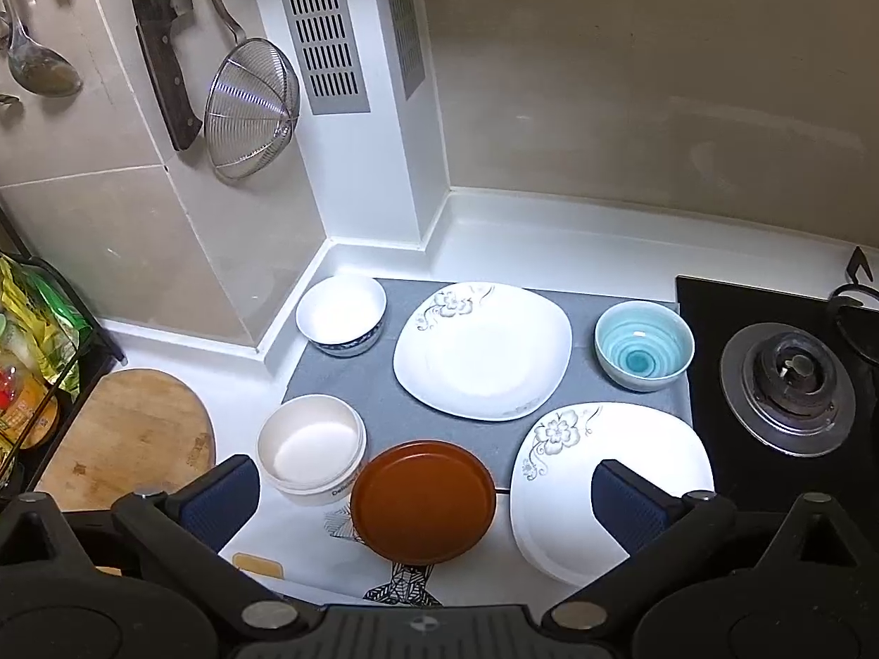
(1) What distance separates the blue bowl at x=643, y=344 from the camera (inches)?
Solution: 24.3
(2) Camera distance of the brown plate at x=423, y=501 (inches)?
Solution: 20.8
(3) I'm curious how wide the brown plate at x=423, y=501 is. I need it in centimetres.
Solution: 15.0
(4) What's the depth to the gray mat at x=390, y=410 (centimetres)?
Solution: 62.2
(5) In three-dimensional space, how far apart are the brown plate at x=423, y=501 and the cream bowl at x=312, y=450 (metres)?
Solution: 0.144
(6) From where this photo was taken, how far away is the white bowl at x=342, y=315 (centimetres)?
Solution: 66.2
